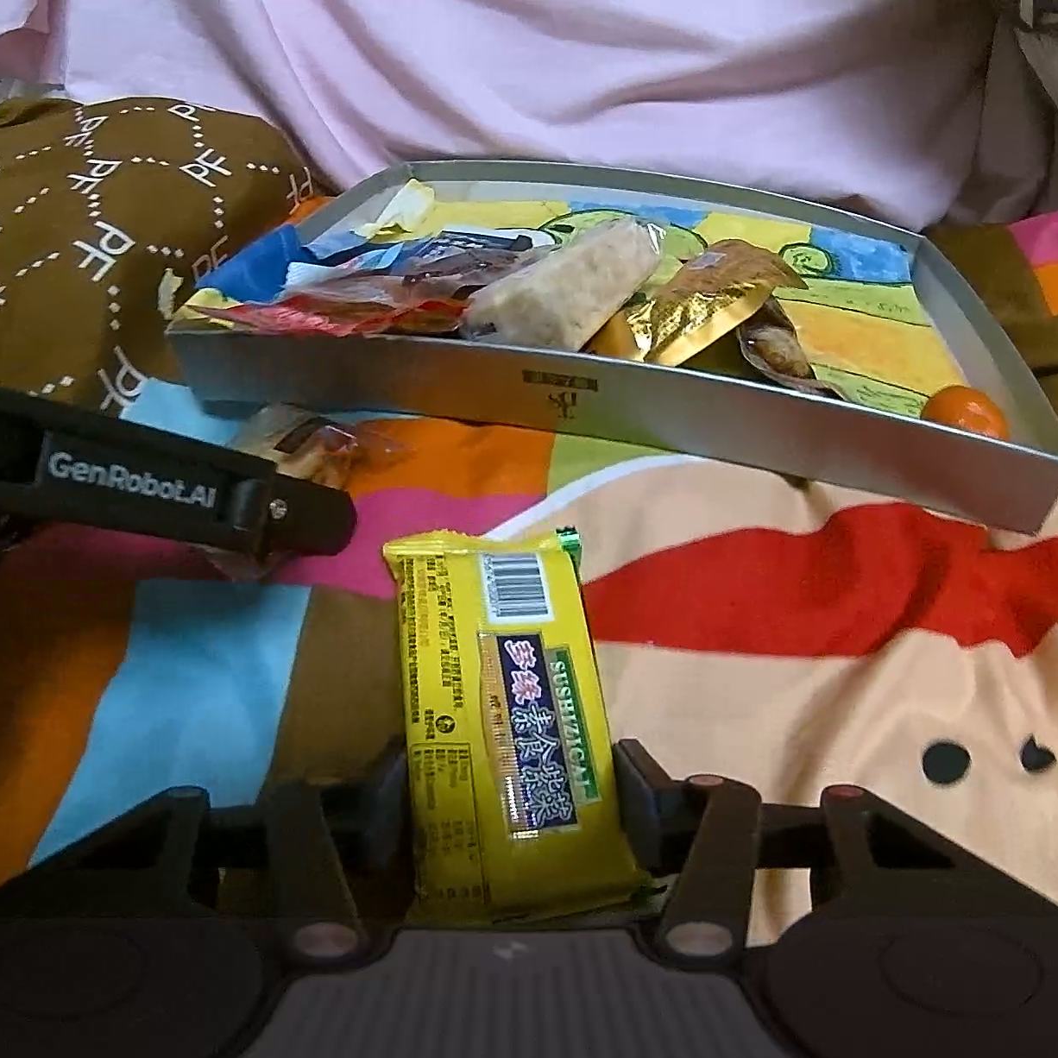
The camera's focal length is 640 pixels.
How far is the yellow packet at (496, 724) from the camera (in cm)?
13.8
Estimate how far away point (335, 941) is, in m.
0.055
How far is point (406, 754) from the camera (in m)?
0.125
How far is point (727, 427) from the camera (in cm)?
18.6
